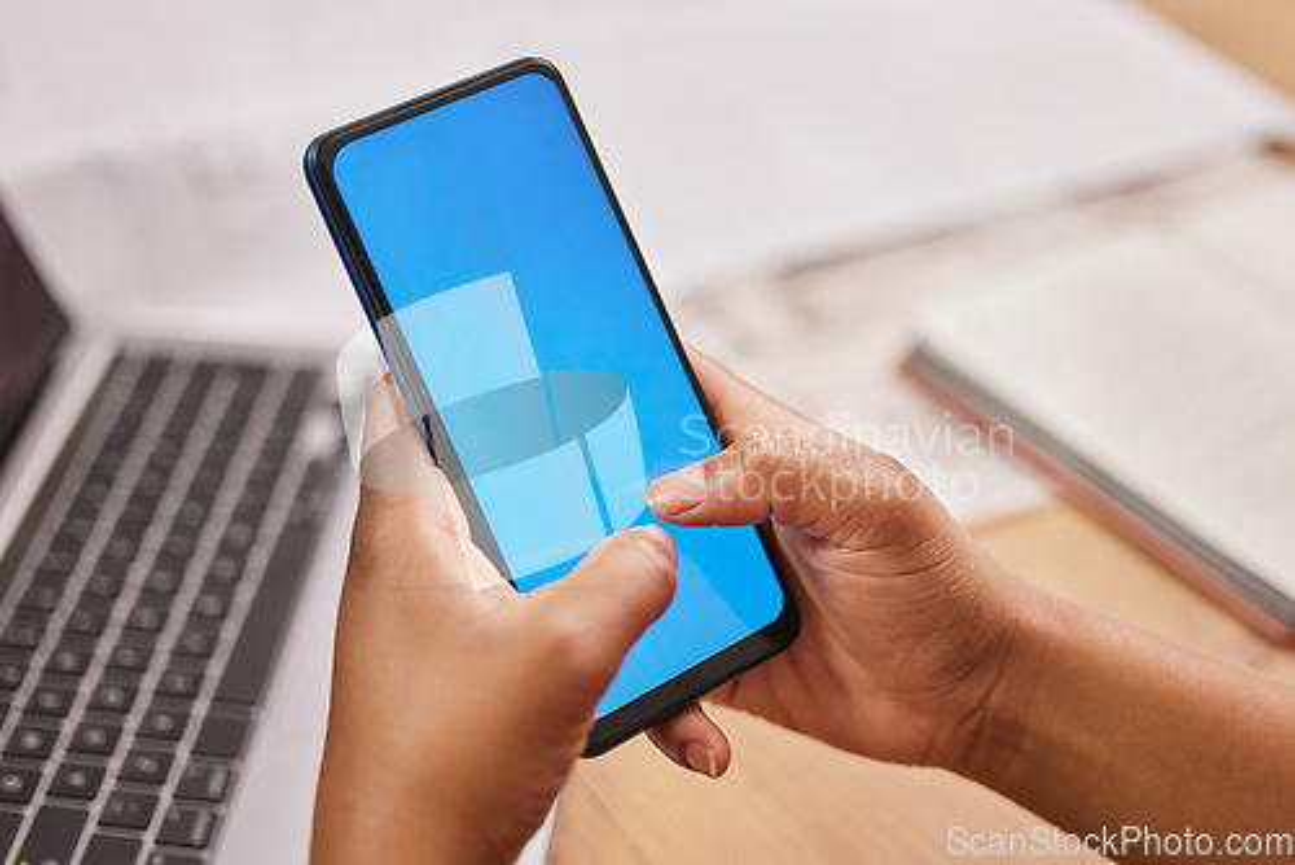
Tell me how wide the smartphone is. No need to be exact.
Approx. 7 centimeters

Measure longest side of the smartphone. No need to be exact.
Approx. 16 centimeters

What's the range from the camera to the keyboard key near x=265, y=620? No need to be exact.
Approx. 41 centimeters

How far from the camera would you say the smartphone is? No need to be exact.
Approx. 36 centimeters

